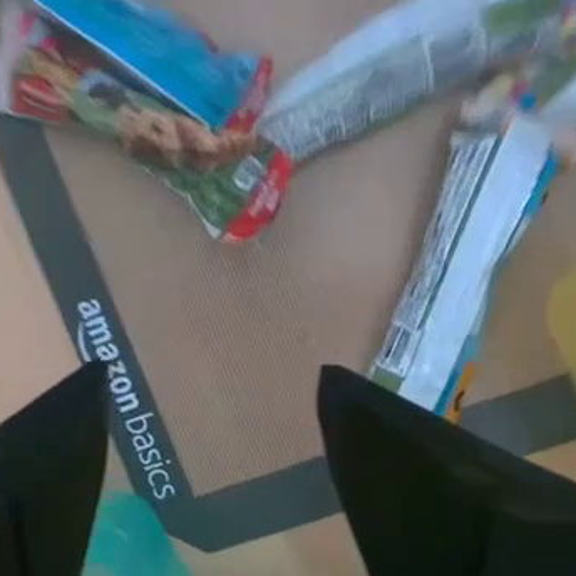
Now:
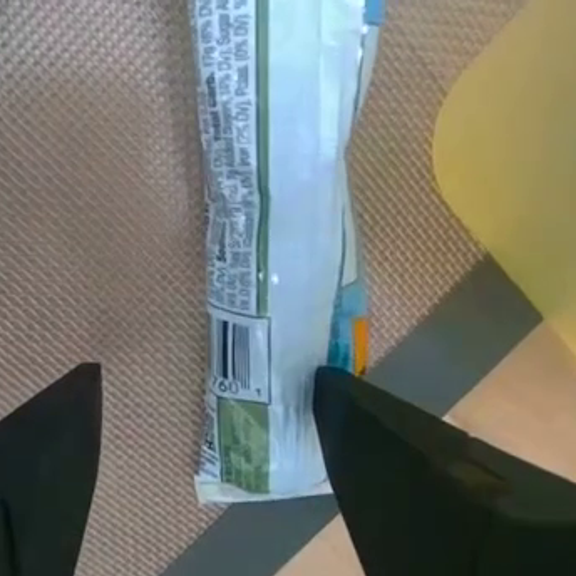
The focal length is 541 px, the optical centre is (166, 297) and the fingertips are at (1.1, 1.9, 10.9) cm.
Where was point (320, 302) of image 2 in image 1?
[454, 337]
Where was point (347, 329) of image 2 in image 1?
[462, 363]
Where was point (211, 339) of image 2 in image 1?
[387, 335]
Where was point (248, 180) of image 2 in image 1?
[439, 262]
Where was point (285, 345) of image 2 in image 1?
[424, 352]
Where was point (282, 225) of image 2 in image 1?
[447, 290]
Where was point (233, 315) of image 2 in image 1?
[405, 324]
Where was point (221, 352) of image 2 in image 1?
[390, 343]
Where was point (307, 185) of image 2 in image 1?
[467, 275]
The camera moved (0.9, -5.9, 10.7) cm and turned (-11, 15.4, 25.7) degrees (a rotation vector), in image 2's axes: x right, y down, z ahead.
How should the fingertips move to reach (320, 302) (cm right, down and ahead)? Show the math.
Same point in image 1: (454, 337)
Lens distortion: small
Without the rotation = (454, 337) rotated by (11, -15.4, -25.7) degrees = (263, 147)
Shift in y = 147 - 302 = -155 px
Pixels from centre = 147 - 297 = -150 px
Depth = (focal length × move down - pixels from centre × move ahead) / shift = (541 × (-5.9) - (-150) × 10.7) / (-155) = (-3191.9 - (-1605)) / (-155) = -1586.9 / (-155) = 10.2 cm
Right of the camera = (x - centre x) × depth / focal length = (320 - 166) × 10.2 / 541 = 2.9 cm
Down from the camera = (y - centre y) × depth / focal length = (302 - 297) × 10.2 / 541 = 0.1 cm
Offset = (right, down, depth) - fingertips = (2.9, 0.1, 10.2) - (1.1, 1.9, 10.9) = (1.8, -1.8, -0.7) cm
Between the fingers? no
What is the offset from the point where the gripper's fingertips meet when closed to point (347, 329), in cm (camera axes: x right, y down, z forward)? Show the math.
Same point in image 1: (462, 363)
Lens distortion: small
Without the rotation = (462, 363) rotated by (11, -15.4, -25.7) degrees = (278, 167)
Shift in y = 167 - 329 = -162 px
Pixels from centre = 167 - 297 = -130 px
Depth = (focal length × move down - pixels from centre × move ahead) / shift = (541 × (-5.9) - (-130) × 10.7) / (-162) = (-3191.9 - (-1391)) / (-162) = -1800.9 / (-162) = 11.1 cm
Right of the camera = (x - centre x) × depth / focal length = (347 - 166) × 11.1 / 541 = 3.7 cm
Down from the camera = (y - centre y) × depth / focal length = (329 - 297) × 11.1 / 541 = 0.7 cm
Offset = (right, down, depth) - fingertips = (3.7, 0.7, 11.1) - (1.1, 1.9, 10.9) = (2.6, -1.2, 0.2) cm
Between the fingers? maybe
